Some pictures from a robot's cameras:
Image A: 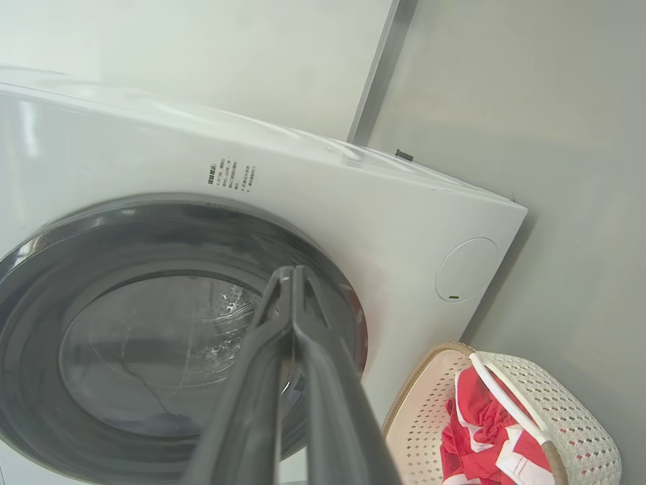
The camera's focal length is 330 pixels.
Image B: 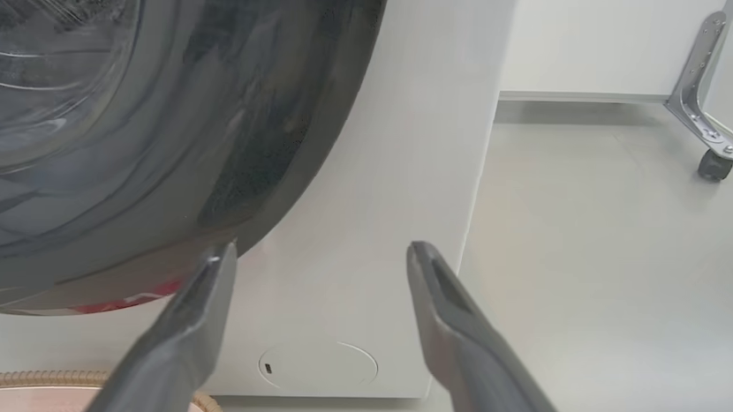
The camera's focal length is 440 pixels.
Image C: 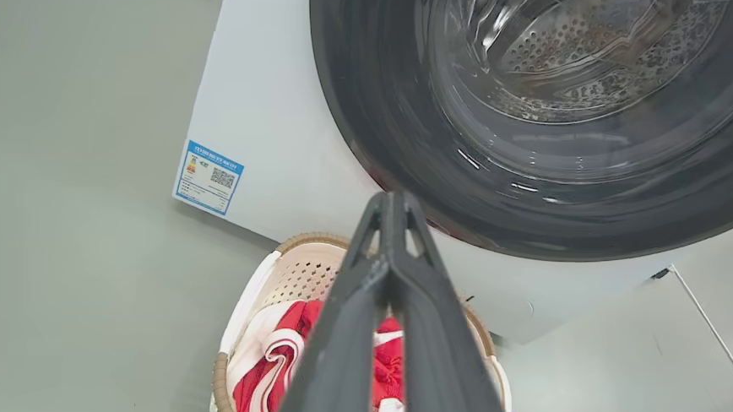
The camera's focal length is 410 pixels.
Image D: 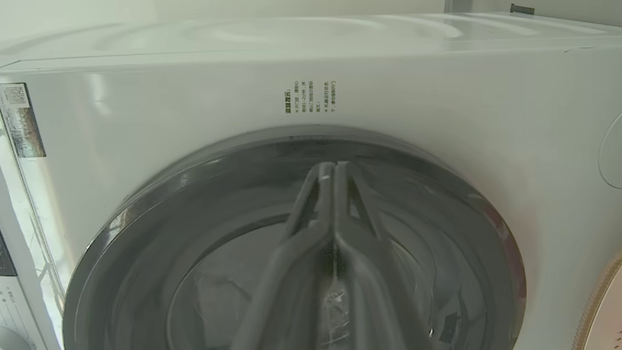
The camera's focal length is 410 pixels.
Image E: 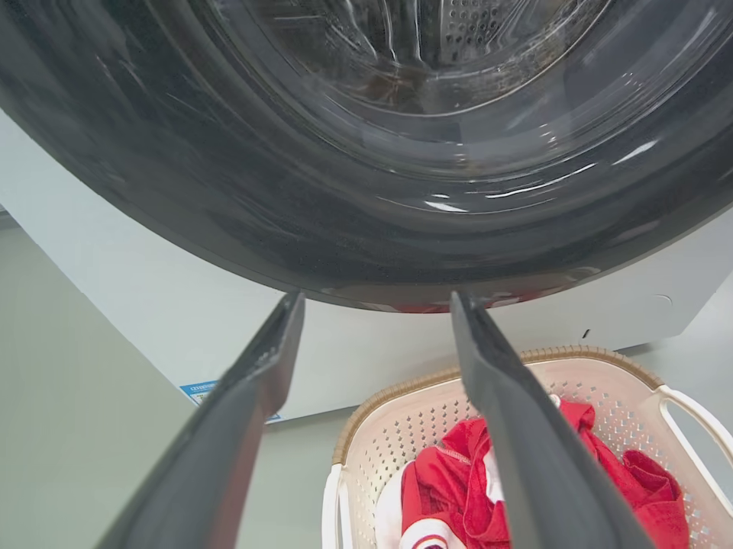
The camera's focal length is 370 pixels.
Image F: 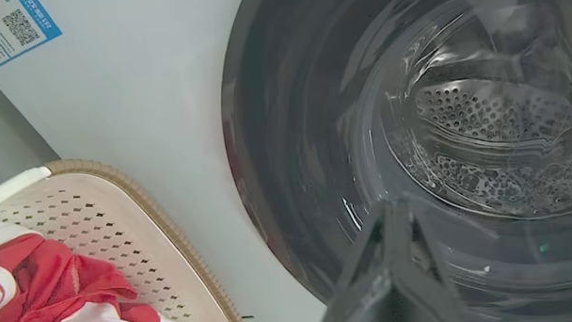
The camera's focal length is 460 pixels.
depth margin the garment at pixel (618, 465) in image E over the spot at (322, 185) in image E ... 11.7 cm.
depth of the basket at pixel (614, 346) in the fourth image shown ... 45.1 cm.
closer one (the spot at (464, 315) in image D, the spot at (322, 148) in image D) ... The spot at (322, 148) in image D.
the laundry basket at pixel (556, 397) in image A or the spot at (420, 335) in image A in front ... The laundry basket at pixel (556, 397) in image A.
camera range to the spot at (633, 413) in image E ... 32.8 cm.
